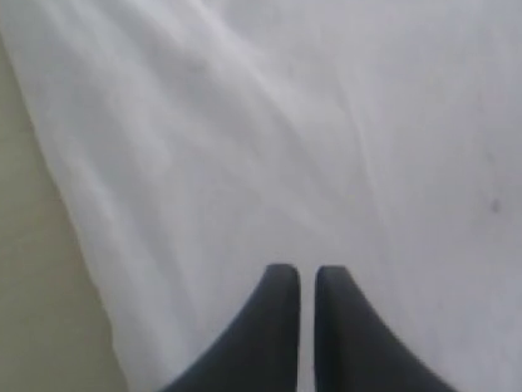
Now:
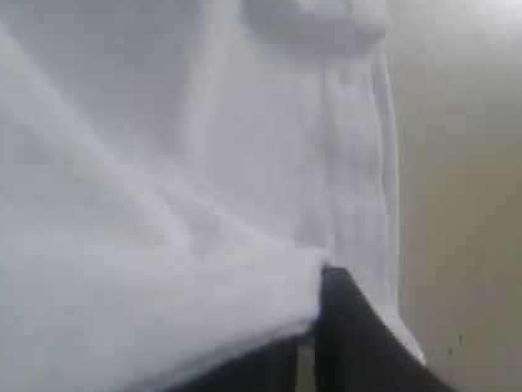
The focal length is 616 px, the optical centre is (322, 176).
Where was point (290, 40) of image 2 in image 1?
out of view
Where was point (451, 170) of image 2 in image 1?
out of view
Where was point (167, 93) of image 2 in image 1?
out of view
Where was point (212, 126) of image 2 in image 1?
out of view
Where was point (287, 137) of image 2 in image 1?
out of view
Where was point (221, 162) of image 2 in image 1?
out of view
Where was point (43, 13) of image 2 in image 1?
out of view
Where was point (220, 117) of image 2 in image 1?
out of view
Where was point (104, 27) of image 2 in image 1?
out of view
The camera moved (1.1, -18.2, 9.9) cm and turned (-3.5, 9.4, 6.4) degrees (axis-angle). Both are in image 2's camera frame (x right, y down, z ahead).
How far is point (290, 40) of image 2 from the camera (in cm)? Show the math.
Match in image 1: out of view, so can't triangulate
Depth ≈ 16.0 cm
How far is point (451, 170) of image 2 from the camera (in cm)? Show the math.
Match in image 1: out of view, so can't triangulate
Depth ≈ 19.8 cm
